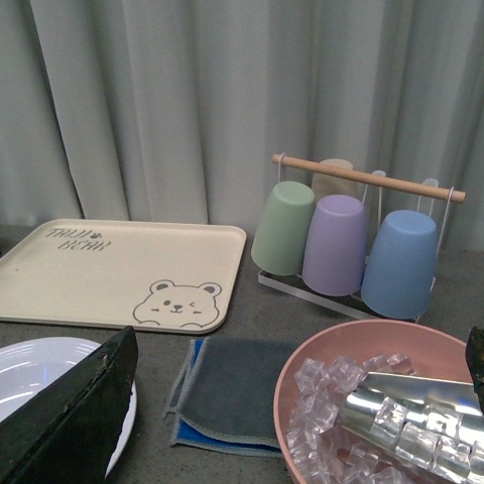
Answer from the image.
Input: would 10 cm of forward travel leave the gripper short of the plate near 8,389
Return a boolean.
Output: True
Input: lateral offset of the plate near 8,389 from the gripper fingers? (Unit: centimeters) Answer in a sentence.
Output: To be in line with the plate near 8,389, the fingertips should slide 27 cm left.
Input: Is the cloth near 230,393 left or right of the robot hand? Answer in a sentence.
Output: Aligning the TCP with the cloth near 230,393 requires a shift to the left.
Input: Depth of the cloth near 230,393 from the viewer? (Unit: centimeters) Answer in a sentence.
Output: The distance between the camera and the cloth near 230,393 comes out to 41 cm.
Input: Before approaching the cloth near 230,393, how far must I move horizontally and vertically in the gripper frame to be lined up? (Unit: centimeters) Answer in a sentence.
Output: The alignment correction needed for the cloth near 230,393 in the end effector's frame is 4 cm left and 27 cm down.
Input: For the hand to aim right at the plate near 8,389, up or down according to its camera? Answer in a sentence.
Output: In image space, the end effector points at the plate near 8,389 after moving down.
